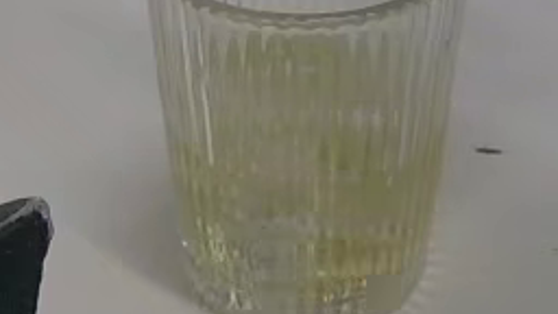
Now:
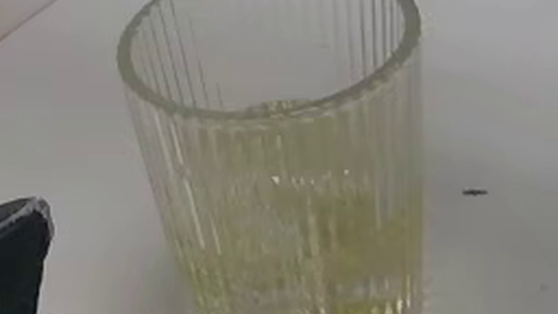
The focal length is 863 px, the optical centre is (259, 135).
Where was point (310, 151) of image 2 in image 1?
[340, 68]
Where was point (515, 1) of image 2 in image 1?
out of view
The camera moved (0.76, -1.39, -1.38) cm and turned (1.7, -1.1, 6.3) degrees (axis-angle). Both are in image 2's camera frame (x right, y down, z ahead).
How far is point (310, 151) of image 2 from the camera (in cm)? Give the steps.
In image 1: (340, 68)
Lens distortion: small
With the camera's turn undone = (340, 68) rotated by (-1.7, 1.1, -6.3) degrees = (350, 84)
Disparity in y = 84 - 151 = -67 px
Pixels from centre = 84 - 135 = -51 px
Depth = (focal length · move down - pixels from centre · move ahead) / disparity = (863 · (-1.39) - (-51) · (-1.38)) / (-67) = (-1199.57 - 70.38) / (-67) = -1269.95 / (-67) = 19.0 cm
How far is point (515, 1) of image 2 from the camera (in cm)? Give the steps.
In image 1: out of view, so can't triangulate
Depth ≈ 36.1 cm
